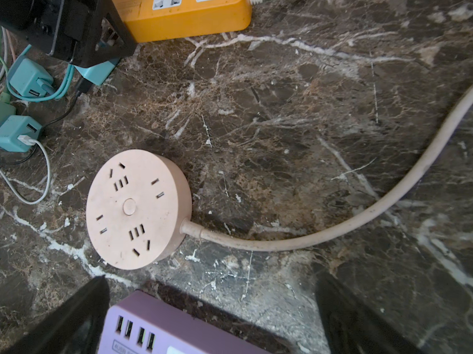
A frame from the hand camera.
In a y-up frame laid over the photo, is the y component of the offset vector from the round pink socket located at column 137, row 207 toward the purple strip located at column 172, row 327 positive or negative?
negative
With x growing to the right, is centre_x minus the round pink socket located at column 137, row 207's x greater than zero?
yes
